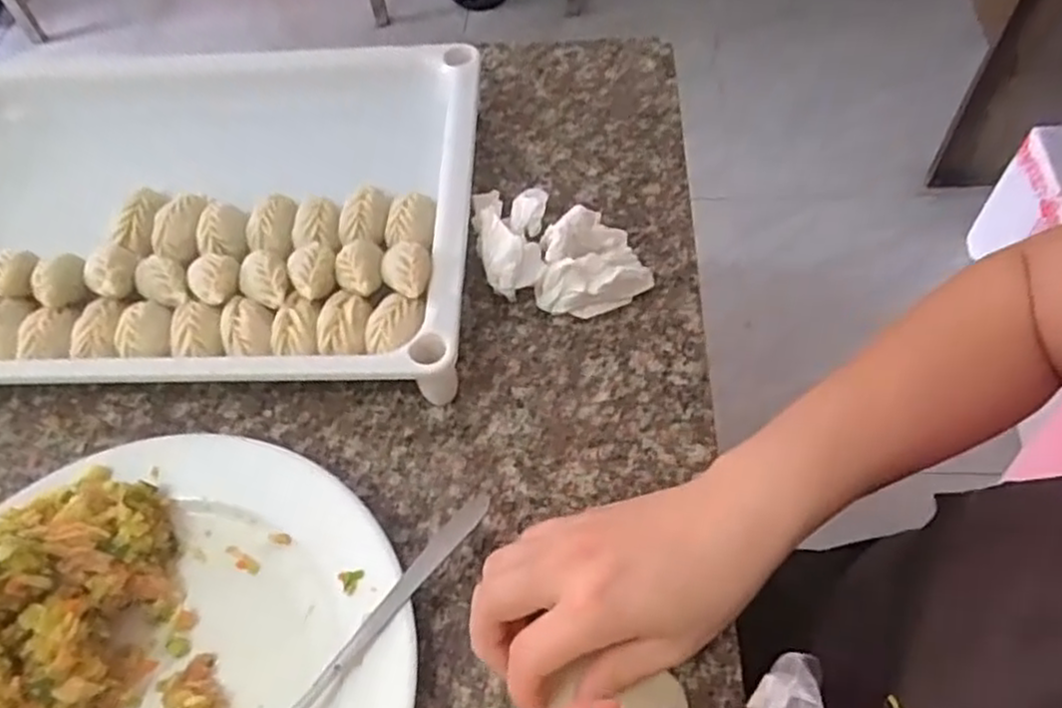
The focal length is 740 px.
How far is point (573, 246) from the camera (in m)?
0.423
